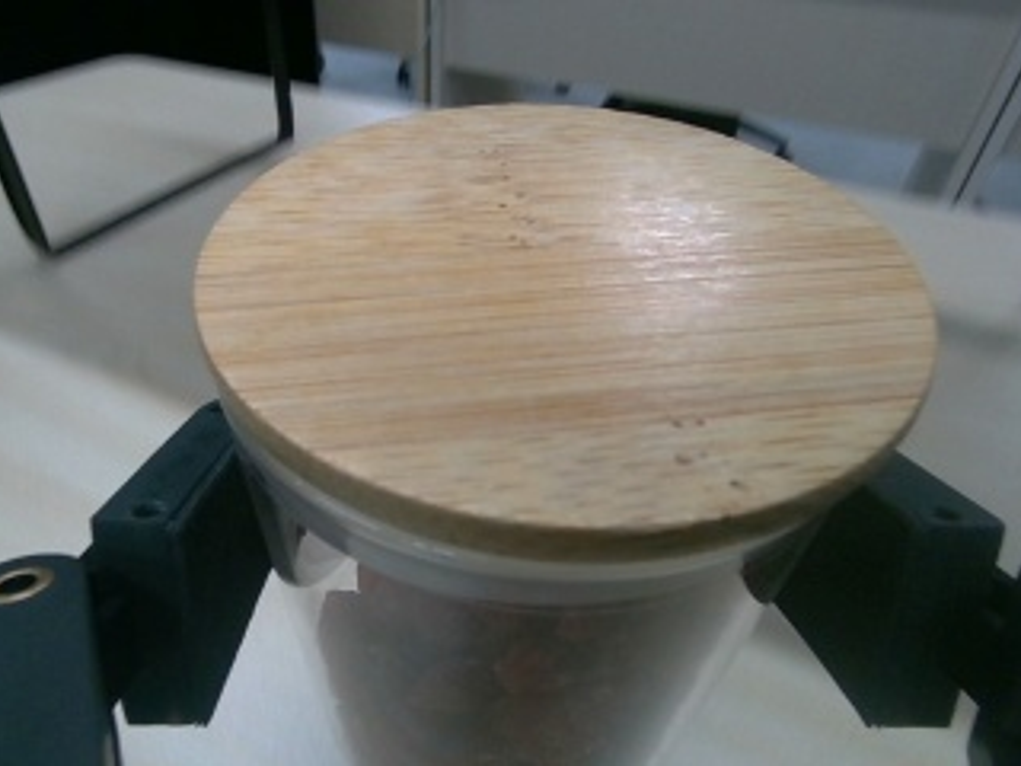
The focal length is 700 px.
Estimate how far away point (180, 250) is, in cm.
43.0
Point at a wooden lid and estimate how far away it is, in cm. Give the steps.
Pixel: (569, 327)
Edges: (202, 333), (933, 333)
Size in the image = 933 - 202 = 731 px
Physical size ~ 6.8 cm
Distance from the camera = focal length * physical size / size in the image = 700 * 6.8 / 731 = 6.5 cm
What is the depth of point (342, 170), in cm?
8.6
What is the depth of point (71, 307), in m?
0.377
